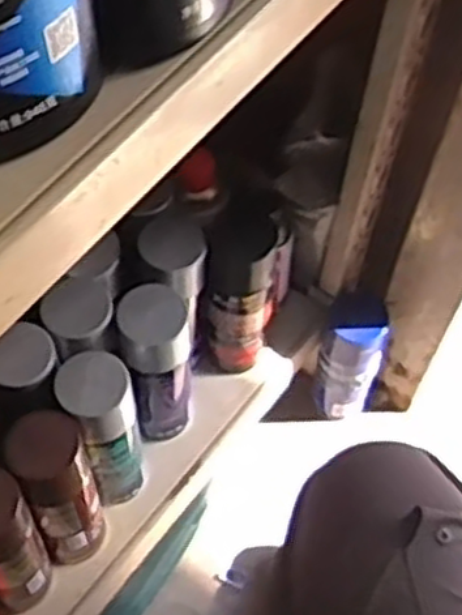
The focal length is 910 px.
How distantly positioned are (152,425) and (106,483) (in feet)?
0.261

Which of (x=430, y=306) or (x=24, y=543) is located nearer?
(x=24, y=543)

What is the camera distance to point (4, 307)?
0.409 meters

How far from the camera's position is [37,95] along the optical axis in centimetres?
39.6

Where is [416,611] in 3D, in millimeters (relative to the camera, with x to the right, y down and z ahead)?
(112, 183, 549)

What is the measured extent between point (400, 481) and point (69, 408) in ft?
0.888

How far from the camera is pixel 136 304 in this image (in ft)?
2.535

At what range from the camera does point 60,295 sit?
80.2cm

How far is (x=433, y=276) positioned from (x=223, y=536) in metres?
0.367

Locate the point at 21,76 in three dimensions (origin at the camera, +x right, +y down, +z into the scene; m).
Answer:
(-0.088, -0.096, 0.382)

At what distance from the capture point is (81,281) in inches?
31.73

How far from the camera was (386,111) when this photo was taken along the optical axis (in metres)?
0.791

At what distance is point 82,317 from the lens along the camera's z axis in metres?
0.809

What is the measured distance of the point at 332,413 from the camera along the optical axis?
1.100 metres

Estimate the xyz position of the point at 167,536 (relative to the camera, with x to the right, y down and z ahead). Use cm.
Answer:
(-6.7, 24.2, 95.0)

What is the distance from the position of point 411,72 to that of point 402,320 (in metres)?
0.320

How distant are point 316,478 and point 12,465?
24.2 centimetres

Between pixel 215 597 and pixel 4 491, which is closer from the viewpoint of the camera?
pixel 4 491

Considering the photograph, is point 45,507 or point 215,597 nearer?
point 45,507

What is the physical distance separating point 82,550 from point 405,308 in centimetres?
41.8

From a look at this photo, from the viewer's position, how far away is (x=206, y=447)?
0.920 meters
